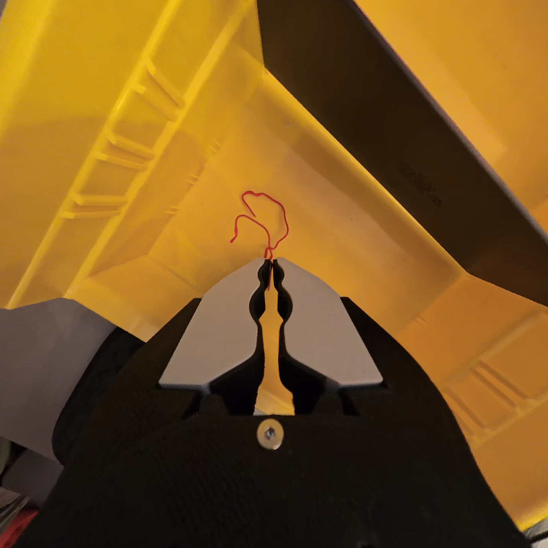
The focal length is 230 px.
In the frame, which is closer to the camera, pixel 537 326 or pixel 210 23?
pixel 210 23

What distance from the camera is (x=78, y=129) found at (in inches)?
2.44

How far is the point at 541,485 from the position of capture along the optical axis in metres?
0.090

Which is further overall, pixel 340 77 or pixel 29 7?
pixel 340 77

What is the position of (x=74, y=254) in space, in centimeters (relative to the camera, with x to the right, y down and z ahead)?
(-8.3, -0.8, 9.5)

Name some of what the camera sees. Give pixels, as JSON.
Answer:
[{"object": "thin red thread", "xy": [269, 235]}]

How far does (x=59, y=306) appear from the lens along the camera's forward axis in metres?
0.170

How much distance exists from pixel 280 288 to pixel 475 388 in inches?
4.70

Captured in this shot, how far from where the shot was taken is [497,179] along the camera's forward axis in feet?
0.234

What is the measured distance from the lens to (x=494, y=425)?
10.9 cm

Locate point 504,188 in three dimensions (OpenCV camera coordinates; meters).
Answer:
(0.072, -0.027, 0.072)

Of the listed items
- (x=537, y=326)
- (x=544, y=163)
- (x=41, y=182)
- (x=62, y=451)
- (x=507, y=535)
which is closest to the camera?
(x=507, y=535)

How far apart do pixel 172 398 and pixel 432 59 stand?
0.200 m

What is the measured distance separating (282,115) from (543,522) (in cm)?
59.3

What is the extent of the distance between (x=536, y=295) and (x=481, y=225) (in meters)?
0.056

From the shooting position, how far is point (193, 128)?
10.4cm

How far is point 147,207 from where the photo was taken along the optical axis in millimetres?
117

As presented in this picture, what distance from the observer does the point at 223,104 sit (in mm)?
111
